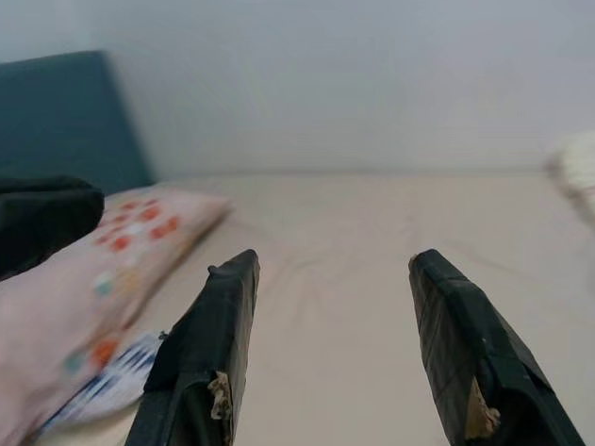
The camera depth at the spot at pixel column 190, row 320 is 0.073 meters.
Of the spot at pixel column 83, row 196 and the spot at pixel column 446, row 333, the one farther from the camera is the spot at pixel column 83, row 196.
The depth of the spot at pixel column 121, row 429 is 0.504 meters.
Relative to the camera, the spot at pixel column 74, row 190 sits at a depth of 0.155 meters.
The estimated distance from the spot at pixel column 83, row 196 to the spot at pixel column 121, row 429 is 0.473 meters.
Seen from the camera, the spot at pixel column 116, row 292 lies at a depth of 0.660 meters.
